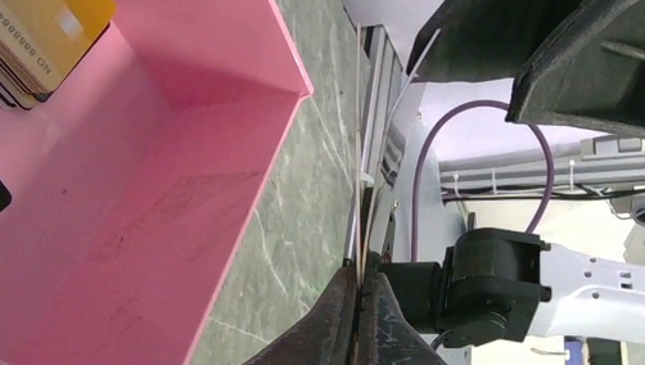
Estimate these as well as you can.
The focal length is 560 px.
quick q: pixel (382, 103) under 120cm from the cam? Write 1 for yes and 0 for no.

1

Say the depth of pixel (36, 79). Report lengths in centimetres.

The camera is 20cm from pixel (36, 79).

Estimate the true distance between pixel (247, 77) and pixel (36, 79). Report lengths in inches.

About 3in apart.

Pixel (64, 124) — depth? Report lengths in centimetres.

Estimated at 22cm.

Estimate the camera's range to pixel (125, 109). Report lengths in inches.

10in, roughly.

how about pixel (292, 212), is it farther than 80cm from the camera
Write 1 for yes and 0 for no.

0

